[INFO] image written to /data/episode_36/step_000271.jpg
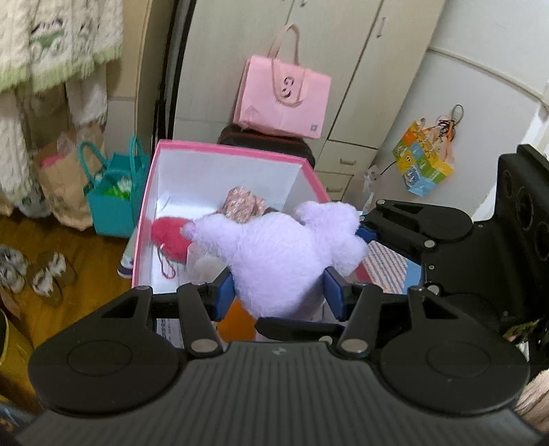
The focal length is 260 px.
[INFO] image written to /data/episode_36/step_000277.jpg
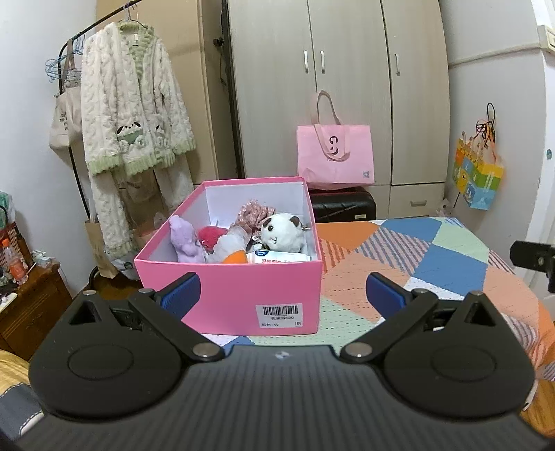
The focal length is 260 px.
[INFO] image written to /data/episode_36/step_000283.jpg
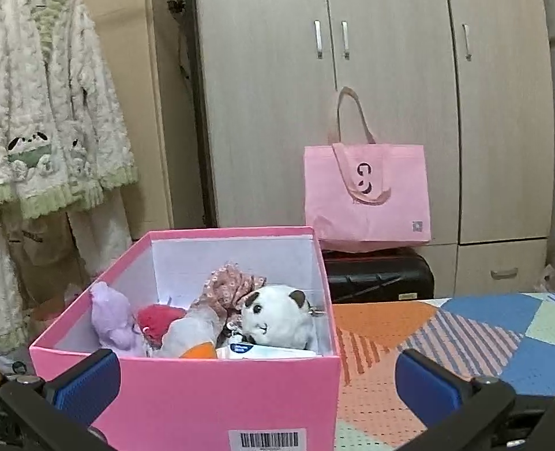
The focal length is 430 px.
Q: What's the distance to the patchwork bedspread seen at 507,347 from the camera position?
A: Around 16.3 in
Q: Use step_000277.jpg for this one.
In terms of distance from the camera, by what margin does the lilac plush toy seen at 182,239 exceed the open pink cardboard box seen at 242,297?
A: Around 2.8 in
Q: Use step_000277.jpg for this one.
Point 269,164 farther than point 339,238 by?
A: Around 26.5 in
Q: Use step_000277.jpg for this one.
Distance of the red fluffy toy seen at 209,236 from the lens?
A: Around 17.9 in
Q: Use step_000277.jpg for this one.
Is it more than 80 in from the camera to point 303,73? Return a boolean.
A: False
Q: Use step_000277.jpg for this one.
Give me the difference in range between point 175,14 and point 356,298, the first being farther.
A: Around 24.3 in
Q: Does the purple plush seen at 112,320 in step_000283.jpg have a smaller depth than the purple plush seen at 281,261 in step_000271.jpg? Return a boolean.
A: False
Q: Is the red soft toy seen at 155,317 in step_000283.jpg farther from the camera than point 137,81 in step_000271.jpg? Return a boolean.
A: False
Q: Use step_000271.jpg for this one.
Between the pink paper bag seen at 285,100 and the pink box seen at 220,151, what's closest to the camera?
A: The pink box
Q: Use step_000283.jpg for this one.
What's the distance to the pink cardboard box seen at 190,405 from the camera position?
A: Around 9.7 in
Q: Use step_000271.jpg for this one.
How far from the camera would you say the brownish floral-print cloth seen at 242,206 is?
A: Around 11.6 in
